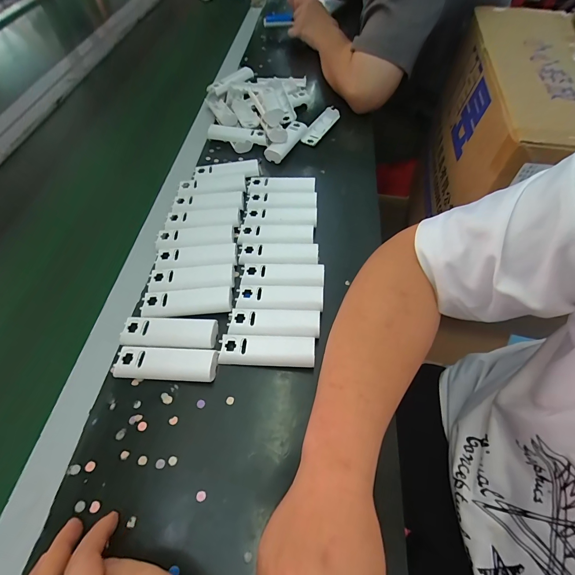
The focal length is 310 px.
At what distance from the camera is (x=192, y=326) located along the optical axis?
35.2cm

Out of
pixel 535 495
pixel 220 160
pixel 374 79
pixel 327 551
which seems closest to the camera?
pixel 327 551

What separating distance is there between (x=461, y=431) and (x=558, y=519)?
111 mm

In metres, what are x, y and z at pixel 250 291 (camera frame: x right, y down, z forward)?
(-0.045, 0.005, 0.381)

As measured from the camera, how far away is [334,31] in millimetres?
719

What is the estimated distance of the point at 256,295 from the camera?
375 mm

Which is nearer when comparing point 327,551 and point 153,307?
point 327,551

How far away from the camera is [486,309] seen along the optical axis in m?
0.289

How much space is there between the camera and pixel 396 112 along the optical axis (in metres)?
0.836

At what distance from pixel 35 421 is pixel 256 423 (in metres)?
0.370

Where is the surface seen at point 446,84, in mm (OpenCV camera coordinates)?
(385, -491, 763)

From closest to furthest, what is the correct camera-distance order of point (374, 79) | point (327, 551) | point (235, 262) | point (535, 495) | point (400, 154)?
point (327, 551)
point (535, 495)
point (235, 262)
point (374, 79)
point (400, 154)

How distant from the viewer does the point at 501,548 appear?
292mm

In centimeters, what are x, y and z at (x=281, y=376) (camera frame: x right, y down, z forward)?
(-0.6, 9.5, 33.6)

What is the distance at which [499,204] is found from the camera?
0.263 metres

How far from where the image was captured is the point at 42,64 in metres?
1.202

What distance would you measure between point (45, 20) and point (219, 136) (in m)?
1.154

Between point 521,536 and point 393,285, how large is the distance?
251mm

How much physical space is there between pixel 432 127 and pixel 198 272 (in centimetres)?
92.2

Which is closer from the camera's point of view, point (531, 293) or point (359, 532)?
point (359, 532)

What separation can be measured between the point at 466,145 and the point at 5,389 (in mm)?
788

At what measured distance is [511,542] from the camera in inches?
11.32

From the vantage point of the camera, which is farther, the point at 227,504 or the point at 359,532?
the point at 227,504
